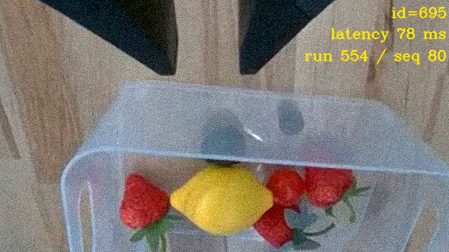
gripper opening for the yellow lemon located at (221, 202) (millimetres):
49
